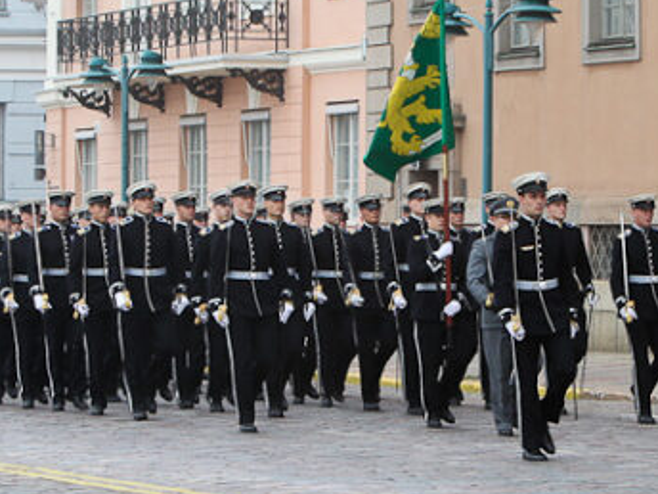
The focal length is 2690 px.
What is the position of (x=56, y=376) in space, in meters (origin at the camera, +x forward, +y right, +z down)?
(24.43, -2.46, 1.17)

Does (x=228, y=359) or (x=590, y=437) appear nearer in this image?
(x=590, y=437)

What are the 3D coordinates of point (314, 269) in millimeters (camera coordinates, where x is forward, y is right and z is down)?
(24114, -128, 197)

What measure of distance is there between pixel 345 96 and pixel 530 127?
5627mm

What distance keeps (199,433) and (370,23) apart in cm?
1669

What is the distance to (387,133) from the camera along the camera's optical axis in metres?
25.7

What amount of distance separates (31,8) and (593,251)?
27.2 meters

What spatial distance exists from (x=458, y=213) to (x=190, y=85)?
1873 cm

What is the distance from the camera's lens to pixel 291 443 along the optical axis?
19.1 metres

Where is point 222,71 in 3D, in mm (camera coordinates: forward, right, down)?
(40382, -1589, -2622)

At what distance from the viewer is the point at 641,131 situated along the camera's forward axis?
3092 centimetres

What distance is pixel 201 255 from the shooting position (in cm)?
2418

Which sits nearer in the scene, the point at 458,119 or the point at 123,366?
the point at 123,366

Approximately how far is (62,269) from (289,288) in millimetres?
4109

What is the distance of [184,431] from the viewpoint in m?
20.7

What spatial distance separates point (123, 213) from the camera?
84.0 ft

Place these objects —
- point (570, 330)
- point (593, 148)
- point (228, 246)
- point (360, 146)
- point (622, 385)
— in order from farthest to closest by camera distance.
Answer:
point (360, 146), point (593, 148), point (622, 385), point (228, 246), point (570, 330)

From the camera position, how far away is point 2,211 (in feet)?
87.4

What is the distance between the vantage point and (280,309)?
21.2 meters

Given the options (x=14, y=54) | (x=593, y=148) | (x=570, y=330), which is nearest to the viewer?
(x=570, y=330)

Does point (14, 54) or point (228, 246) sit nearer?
point (228, 246)

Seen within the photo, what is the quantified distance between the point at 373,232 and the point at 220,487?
8468 millimetres

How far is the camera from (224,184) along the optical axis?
41.8 metres
